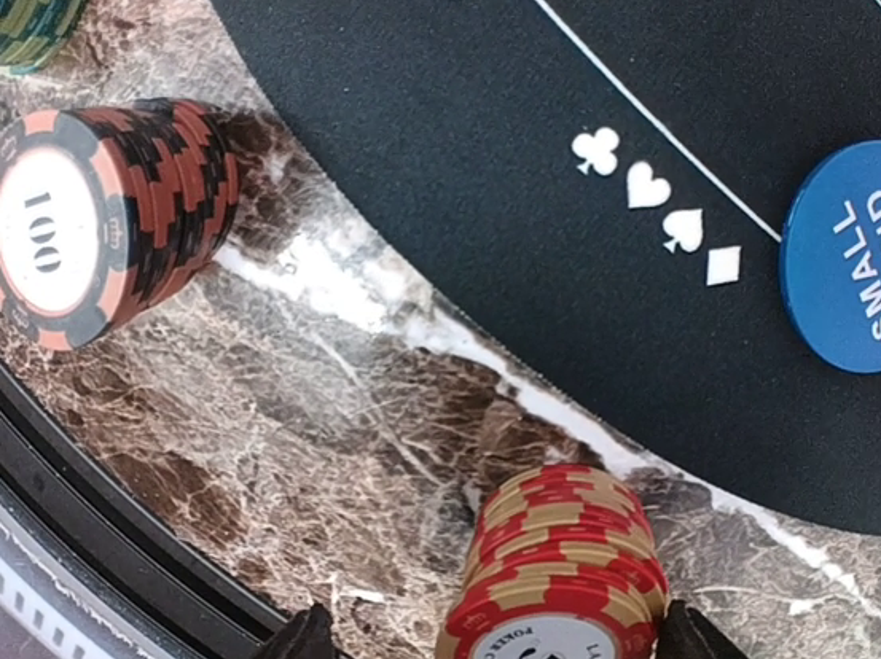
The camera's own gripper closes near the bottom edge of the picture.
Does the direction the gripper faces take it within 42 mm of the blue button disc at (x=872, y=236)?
no
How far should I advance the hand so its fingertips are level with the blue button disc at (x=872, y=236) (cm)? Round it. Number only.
3
